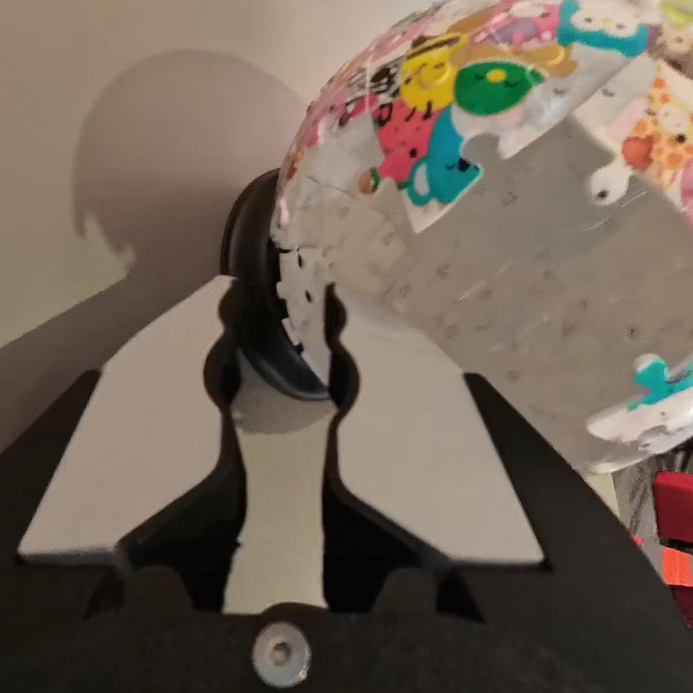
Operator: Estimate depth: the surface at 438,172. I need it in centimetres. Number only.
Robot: 8.4
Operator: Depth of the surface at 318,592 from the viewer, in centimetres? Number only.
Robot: 18.0
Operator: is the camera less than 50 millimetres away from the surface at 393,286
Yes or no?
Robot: No.
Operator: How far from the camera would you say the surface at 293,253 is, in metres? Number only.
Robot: 0.106
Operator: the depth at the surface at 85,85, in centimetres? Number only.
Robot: 11.9
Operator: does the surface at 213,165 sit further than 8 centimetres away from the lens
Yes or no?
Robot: Yes.
